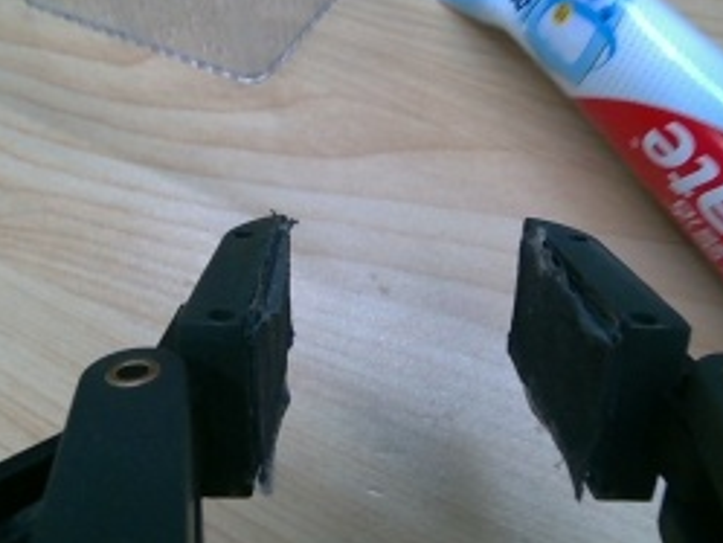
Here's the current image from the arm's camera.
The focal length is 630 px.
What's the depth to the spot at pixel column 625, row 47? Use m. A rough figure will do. Its depth is about 0.14 m.
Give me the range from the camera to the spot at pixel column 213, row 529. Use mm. The spot at pixel column 213, row 529 sits about 127 mm away.
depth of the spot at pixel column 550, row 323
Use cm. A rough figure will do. About 9 cm.
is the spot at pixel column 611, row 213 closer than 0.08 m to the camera No.
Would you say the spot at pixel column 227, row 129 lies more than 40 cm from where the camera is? No.
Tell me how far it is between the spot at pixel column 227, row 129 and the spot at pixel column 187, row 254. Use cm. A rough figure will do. Roughly 4 cm.
